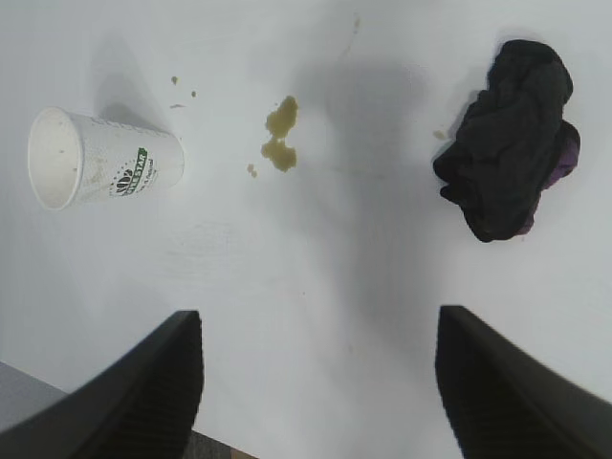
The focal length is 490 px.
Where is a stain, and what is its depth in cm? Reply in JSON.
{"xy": [281, 120], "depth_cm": 41.3}
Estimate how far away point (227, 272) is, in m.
0.457
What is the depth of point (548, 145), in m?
0.267
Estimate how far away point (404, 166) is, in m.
0.352
